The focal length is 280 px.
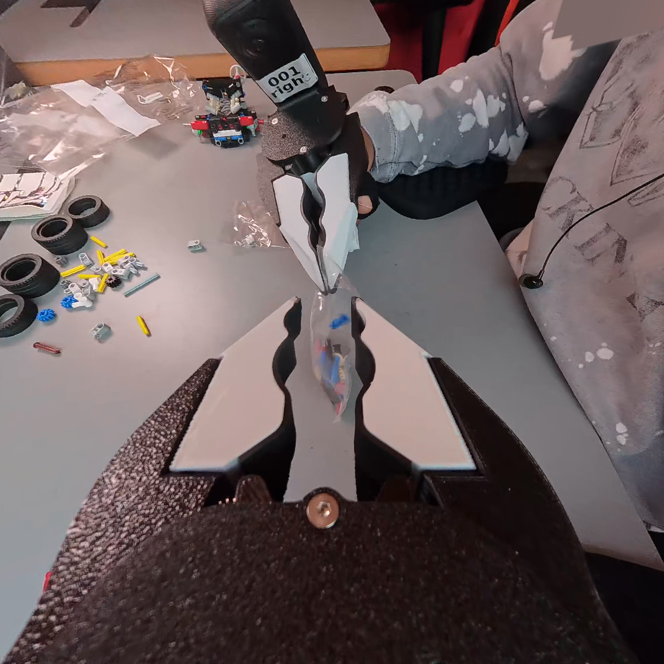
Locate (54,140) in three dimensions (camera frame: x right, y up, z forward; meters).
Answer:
(-0.382, 0.263, 0.383)

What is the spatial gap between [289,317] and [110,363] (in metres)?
0.231

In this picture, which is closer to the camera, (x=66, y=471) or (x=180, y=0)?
(x=66, y=471)

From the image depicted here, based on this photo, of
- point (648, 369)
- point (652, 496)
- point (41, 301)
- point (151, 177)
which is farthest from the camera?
point (151, 177)

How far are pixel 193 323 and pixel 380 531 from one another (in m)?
0.273

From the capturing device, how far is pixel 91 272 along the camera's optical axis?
30.7 cm

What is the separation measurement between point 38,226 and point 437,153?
0.455 metres

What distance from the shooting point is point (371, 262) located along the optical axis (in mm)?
311

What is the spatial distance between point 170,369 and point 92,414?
0.068 meters

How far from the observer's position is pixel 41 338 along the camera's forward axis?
0.269 meters

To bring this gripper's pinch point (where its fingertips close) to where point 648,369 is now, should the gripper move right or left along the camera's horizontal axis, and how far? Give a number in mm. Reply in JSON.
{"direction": "right", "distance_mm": 218}

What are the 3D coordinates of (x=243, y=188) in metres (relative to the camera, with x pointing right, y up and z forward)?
(-0.117, 0.191, 0.370)

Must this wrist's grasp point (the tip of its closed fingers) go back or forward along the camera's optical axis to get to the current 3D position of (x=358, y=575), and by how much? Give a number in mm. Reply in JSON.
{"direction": "back", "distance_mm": 109}

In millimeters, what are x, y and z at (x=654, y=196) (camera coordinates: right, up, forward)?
(210, 88, 182)

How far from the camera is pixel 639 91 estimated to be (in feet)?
0.647

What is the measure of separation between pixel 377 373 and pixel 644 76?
0.995 ft

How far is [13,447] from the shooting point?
0.223 metres

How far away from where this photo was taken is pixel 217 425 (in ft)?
0.237

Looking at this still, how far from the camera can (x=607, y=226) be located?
0.212m

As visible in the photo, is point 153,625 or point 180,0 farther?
point 180,0

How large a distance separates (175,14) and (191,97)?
34.1 centimetres

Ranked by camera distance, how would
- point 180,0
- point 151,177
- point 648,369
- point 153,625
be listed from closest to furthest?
1. point 153,625
2. point 648,369
3. point 151,177
4. point 180,0

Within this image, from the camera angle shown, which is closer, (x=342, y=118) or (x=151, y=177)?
(x=342, y=118)

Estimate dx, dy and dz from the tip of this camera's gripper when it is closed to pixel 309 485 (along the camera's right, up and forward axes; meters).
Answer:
(-0.017, -0.131, 0.058)

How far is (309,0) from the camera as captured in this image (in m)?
0.605

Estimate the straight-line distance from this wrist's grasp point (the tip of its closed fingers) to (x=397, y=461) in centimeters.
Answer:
9.8

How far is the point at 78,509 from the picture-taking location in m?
0.203
